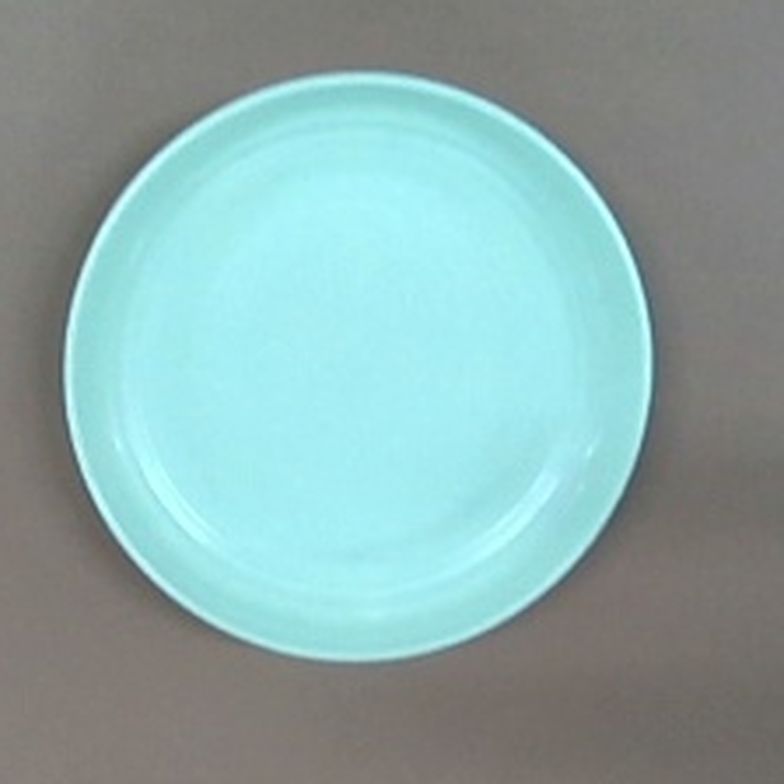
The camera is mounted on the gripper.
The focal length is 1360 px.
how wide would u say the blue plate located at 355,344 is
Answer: Around 196 millimetres across.
